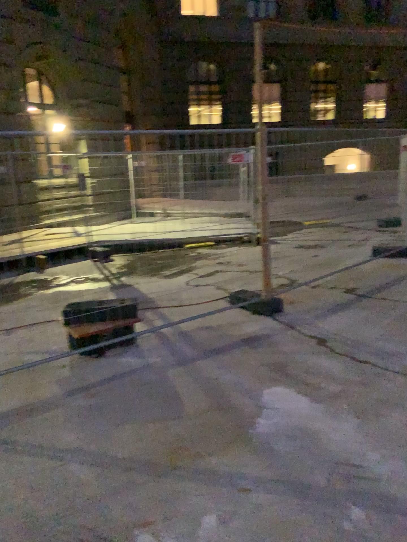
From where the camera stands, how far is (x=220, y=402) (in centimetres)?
313

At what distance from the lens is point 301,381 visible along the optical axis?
3373mm

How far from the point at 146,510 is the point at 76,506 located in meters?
0.35

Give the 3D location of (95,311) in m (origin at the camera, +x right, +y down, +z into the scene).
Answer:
(-1.01, 0.44, 4.23)

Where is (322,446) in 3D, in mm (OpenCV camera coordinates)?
(684, 1040, 2574)

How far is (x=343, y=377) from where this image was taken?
133 inches

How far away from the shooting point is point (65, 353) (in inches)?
161

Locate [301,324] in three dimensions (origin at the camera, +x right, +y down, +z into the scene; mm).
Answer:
(994, 596, 4547)

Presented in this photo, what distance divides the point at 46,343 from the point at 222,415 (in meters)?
2.10

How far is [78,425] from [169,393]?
68cm

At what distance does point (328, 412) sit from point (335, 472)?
0.59m

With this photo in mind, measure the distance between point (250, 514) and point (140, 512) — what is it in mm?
524

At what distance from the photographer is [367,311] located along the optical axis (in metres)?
4.77

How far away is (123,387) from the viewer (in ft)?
11.2

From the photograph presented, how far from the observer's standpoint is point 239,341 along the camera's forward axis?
4203 millimetres

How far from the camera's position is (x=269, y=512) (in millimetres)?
2105

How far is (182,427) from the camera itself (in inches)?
112
